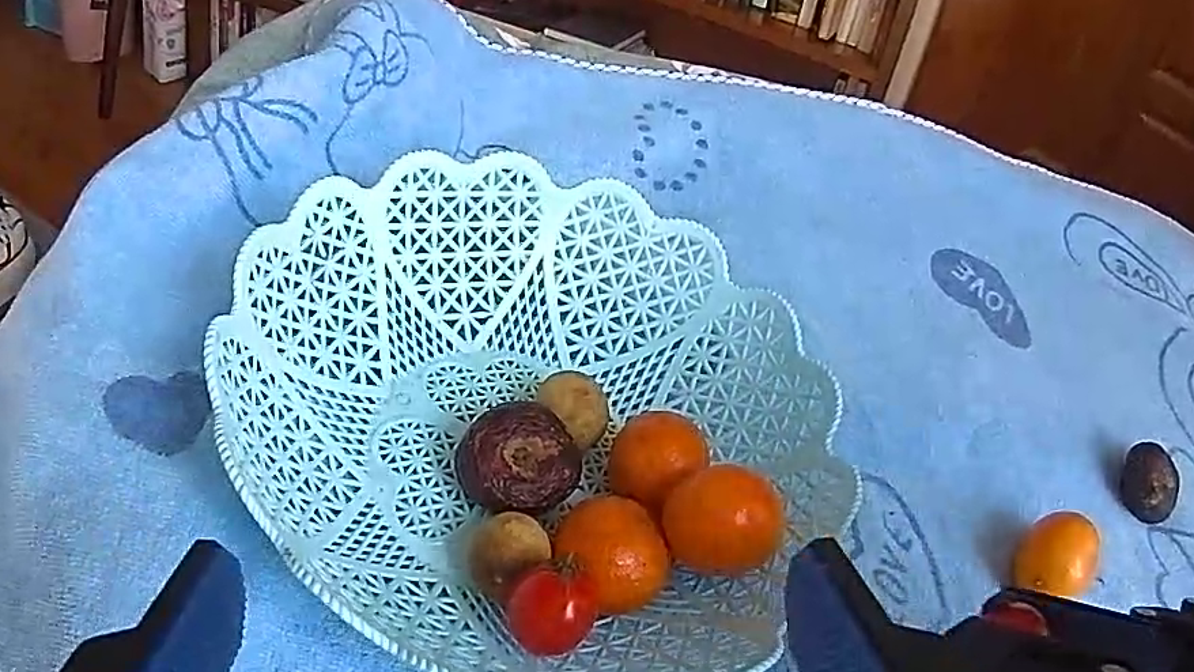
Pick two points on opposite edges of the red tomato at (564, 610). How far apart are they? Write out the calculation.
Actual span ≈ 2.7 cm
Edge pixels: (505, 610), (599, 610)
Apparent span = 599 - 505 = 94 px
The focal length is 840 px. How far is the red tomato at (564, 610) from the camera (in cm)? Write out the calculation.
Distance = focal length · actual span / apparent span = 840 · 2.7 / 94 = 24.1 cm
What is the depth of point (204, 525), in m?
0.219
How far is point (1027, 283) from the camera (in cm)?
46.1
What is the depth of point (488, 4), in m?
1.587
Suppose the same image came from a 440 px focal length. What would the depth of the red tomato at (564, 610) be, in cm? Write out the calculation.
Distance = focal length · actual span / apparent span = 440 · 2.7 / 94 = 12.6 cm
